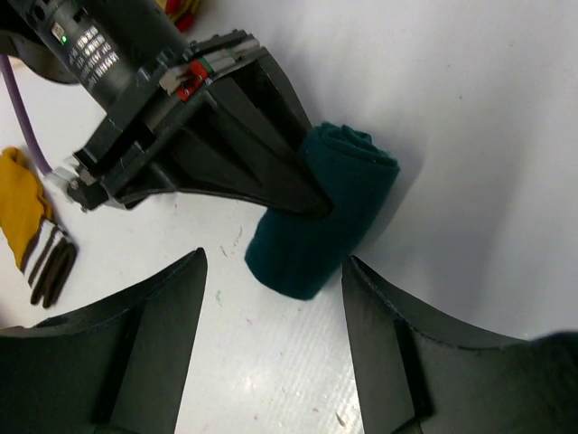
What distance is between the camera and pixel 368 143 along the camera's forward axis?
16.9 cm

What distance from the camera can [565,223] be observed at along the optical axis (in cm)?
15.1

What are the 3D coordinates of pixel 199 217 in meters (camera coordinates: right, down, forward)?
(-0.065, -0.001, 0.260)

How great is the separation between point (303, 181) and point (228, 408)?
0.16 metres

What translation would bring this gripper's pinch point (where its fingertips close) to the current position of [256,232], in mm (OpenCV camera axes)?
(-11, -10, 49)

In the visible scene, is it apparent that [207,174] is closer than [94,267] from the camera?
Yes

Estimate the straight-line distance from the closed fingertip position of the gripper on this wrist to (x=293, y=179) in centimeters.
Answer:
4.2

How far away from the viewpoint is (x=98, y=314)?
0.08 metres

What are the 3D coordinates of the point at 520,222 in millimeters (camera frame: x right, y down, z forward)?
(106, 2, 160)

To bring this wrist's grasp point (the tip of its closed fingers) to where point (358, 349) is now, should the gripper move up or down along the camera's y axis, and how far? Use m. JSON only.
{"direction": "down", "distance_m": 0.025}

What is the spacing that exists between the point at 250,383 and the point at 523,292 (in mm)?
161

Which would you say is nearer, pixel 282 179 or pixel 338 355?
pixel 282 179

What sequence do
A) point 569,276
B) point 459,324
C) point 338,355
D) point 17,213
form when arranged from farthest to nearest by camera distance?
point 17,213
point 338,355
point 569,276
point 459,324

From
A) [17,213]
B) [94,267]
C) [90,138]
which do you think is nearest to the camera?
[90,138]

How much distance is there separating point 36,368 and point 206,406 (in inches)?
8.45

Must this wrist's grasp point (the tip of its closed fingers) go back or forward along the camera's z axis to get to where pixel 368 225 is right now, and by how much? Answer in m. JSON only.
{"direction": "forward", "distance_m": 0.031}

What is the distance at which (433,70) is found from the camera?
0.615 feet

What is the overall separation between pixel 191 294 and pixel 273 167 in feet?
0.23

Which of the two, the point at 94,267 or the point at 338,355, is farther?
the point at 94,267

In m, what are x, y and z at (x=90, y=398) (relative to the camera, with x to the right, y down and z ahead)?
(-0.037, 0.034, 0.066)

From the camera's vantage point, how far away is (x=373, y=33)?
20.7 cm

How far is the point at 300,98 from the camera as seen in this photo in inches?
8.93

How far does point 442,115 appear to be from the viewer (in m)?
0.18

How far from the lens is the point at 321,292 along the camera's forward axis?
206 millimetres

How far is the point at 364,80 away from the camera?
20.7cm

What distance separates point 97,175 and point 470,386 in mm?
191

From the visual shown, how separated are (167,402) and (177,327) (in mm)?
22
